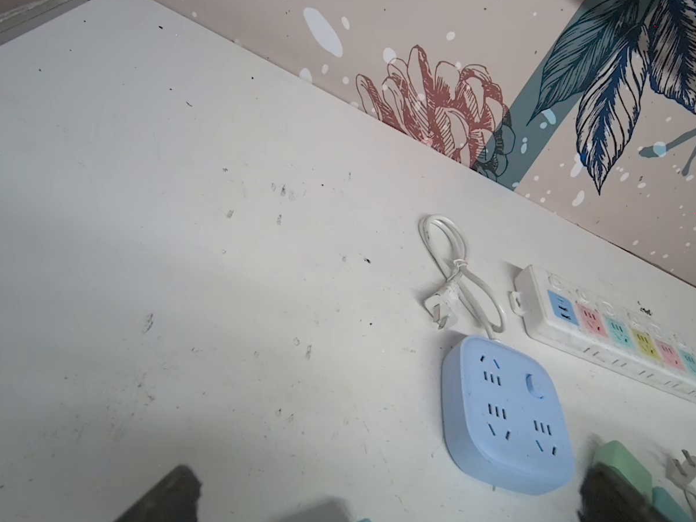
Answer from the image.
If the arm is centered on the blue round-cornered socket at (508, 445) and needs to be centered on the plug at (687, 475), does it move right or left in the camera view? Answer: right
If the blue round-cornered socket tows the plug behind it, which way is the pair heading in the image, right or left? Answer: left
